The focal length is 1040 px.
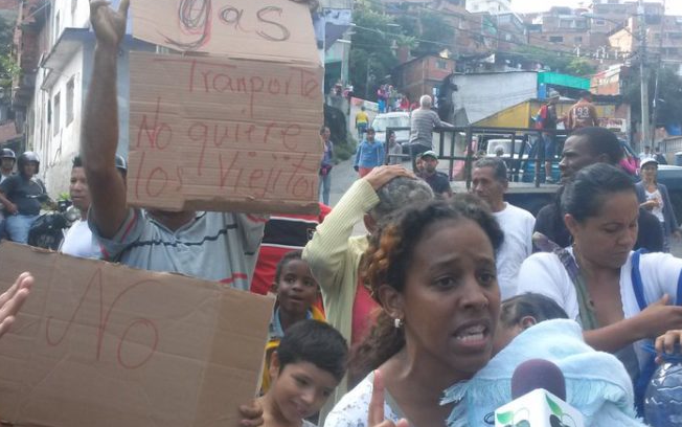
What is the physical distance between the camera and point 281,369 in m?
3.71

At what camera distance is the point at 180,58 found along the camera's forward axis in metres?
3.29

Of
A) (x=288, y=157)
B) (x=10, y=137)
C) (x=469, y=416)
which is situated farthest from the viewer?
(x=10, y=137)

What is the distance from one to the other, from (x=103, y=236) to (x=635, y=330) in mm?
1829

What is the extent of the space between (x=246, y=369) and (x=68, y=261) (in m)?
0.57

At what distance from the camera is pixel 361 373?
112 inches

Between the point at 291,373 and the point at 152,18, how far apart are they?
1290 millimetres

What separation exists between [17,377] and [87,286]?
304 millimetres

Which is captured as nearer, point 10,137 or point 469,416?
point 469,416

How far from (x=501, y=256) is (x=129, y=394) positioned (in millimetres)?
3378

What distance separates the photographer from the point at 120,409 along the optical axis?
109 inches

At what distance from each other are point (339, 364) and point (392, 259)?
4.01 feet

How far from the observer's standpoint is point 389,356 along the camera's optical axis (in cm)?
265

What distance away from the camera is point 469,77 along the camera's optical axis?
152ft

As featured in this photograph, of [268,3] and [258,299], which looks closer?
[258,299]

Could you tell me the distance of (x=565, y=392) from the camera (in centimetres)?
202

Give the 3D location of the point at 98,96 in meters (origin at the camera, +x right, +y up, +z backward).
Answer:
(-0.80, 0.38, -3.43)

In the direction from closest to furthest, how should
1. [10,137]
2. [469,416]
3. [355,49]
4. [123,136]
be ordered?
[469,416], [123,136], [10,137], [355,49]

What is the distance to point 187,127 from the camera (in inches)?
129

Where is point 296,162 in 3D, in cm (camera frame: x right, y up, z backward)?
(-14, 16, -334)

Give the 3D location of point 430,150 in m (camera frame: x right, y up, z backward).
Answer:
(1.47, 1.04, -17.24)

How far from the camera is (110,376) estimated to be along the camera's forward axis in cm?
278

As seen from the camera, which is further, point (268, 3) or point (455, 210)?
point (268, 3)
